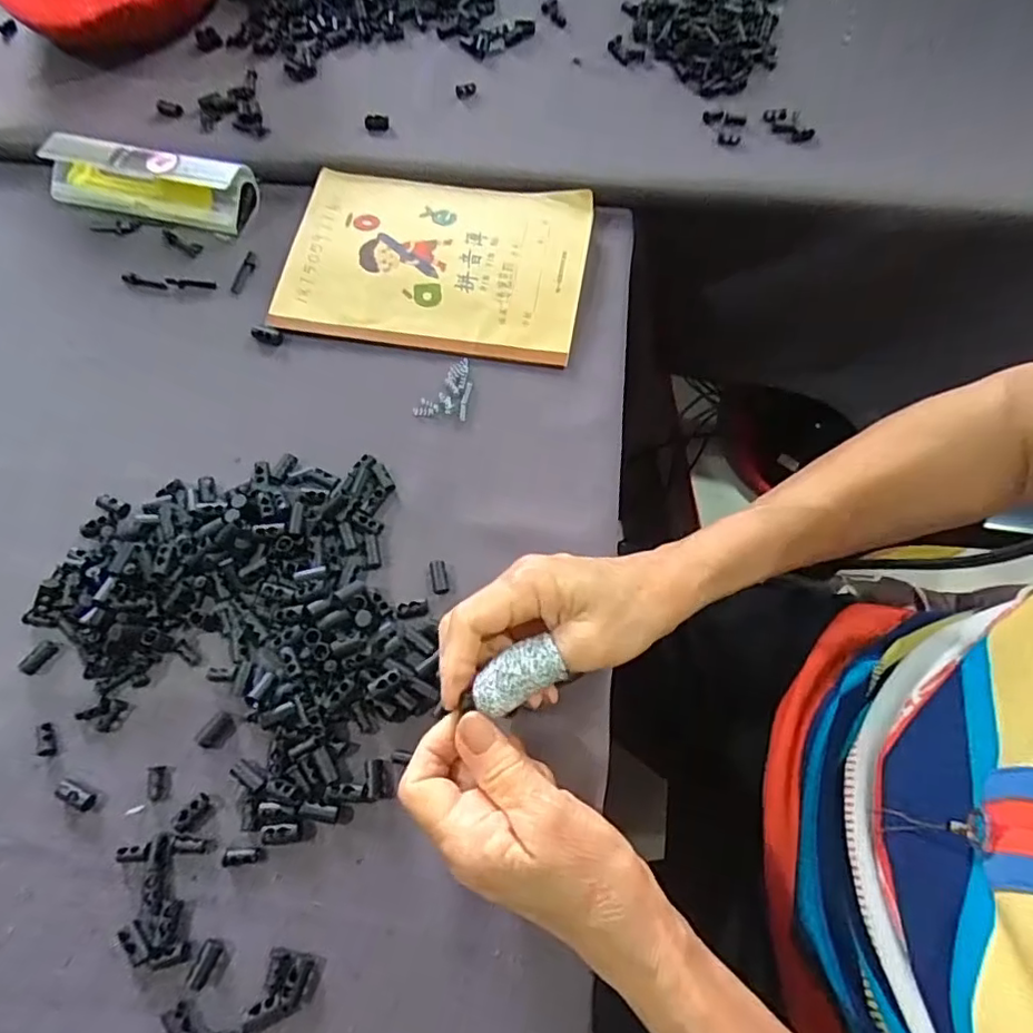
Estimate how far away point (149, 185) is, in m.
0.45
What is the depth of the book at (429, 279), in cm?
43.7
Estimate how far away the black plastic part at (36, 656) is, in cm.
33.9
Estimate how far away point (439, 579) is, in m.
0.35
